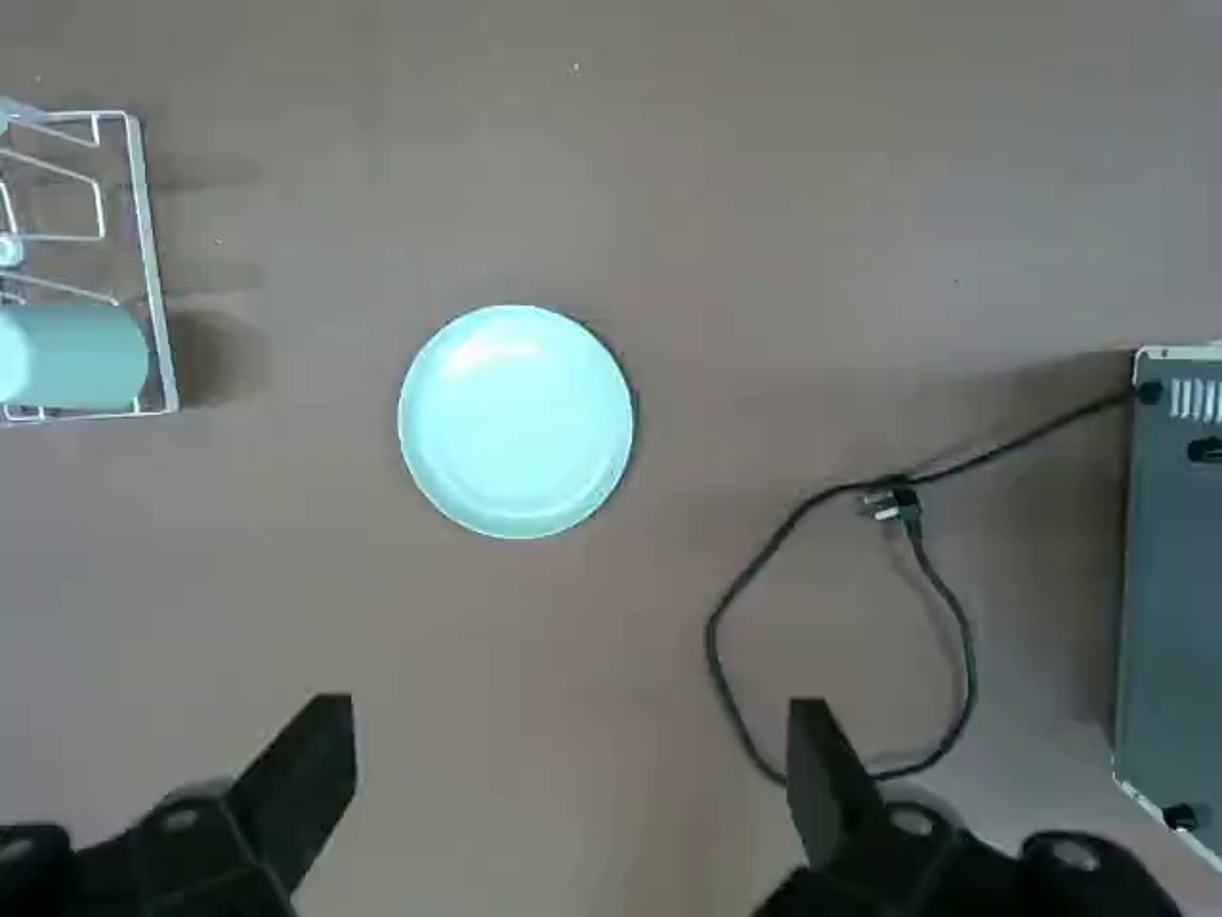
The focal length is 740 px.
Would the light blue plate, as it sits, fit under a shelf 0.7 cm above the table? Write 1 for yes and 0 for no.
0
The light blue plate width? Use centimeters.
18.5 cm
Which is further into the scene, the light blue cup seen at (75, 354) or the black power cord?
The black power cord
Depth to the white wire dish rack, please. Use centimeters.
57.5 cm
